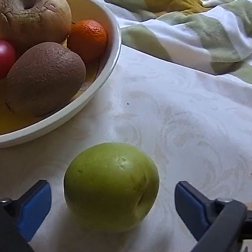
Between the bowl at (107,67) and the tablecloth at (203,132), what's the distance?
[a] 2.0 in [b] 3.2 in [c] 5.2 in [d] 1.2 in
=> [b]
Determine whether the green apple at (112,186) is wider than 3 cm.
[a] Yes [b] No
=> [a]
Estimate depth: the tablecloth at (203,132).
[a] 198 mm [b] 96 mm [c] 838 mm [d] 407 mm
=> [a]
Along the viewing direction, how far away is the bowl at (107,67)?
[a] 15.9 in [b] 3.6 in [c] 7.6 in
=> [c]
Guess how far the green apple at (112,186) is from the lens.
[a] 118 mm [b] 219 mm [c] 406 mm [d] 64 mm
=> [a]
